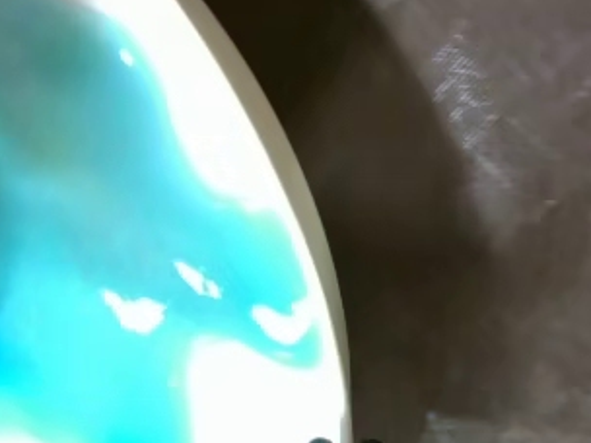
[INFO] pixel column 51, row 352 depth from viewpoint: 5.4 inches
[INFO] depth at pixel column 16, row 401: 5.8 inches
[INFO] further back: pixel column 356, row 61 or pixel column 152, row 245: pixel column 152, row 245
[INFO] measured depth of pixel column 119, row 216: 4.5 inches
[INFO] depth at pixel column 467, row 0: 3.1 inches
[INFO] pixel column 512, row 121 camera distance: 3.2 inches
